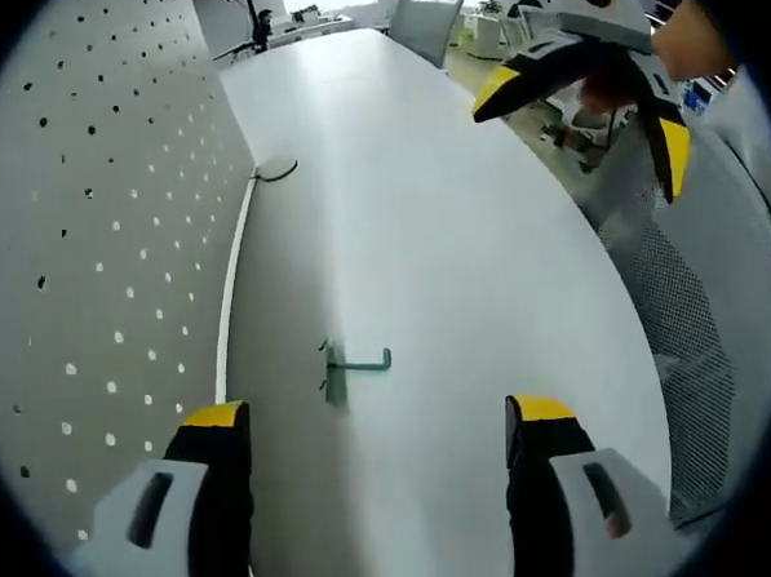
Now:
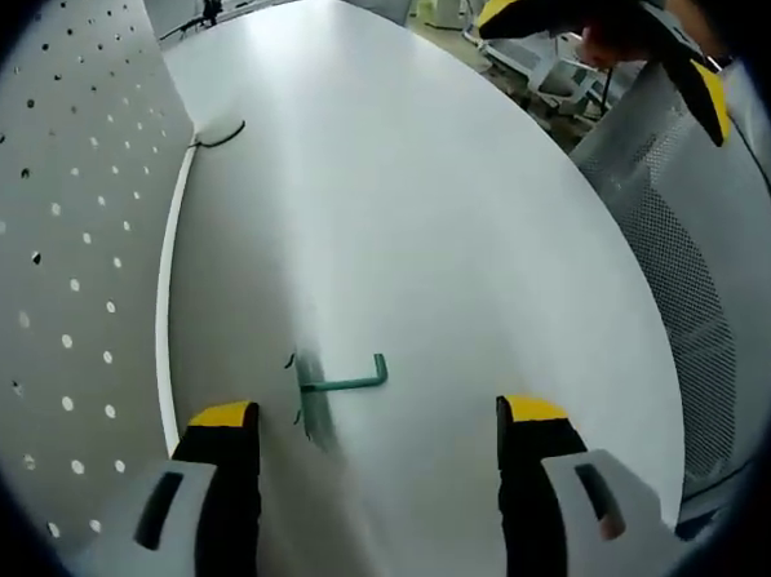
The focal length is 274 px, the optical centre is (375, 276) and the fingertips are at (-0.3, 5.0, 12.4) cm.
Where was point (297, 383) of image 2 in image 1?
[326, 361]
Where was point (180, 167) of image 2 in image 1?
[243, 196]
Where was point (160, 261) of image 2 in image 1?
[225, 283]
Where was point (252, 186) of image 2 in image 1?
[303, 219]
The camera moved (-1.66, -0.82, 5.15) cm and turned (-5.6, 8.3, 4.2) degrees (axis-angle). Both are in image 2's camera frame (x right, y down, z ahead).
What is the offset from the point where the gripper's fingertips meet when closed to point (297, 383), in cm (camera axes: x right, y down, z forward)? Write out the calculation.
Same point in image 1: (326, 361)
Lens distortion: too large to triangulate
Depth ≈ 12.3 cm
Right of the camera ≈ -3.8 cm
Down from the camera ≈ 5.2 cm
Offset = (right, down, depth) - fingertips = (-3.8, 5.2, 12.3) - (-0.3, 5.0, 12.4) = (-3.5, 0.2, -0.1) cm
Would closing now pinch that exact spot? maybe
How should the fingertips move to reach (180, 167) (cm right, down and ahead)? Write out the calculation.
Same point in image 1: (243, 196)
Lens distortion: too large to triangulate
Depth ≈ 18.2 cm
Right of the camera ≈ -17.3 cm
Down from the camera ≈ -9.7 cm
Offset = (right, down, depth) - fingertips = (-17.3, -9.7, 18.2) - (-0.3, 5.0, 12.4) = (-17.0, -14.7, 5.8) cm
Would closing now pinch that exact spot? no
